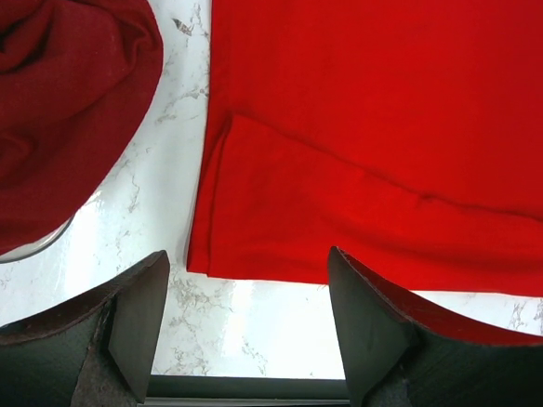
Suppose you drive the end effector forward by 10 centimeters. Would you still come up short of the red cloth @ (x=374, y=129)?
1: No
2: Yes
=> 2
Side of the red cloth @ (x=374, y=129) with respect to the end effector: left or right?
1: left
2: right
=> 2
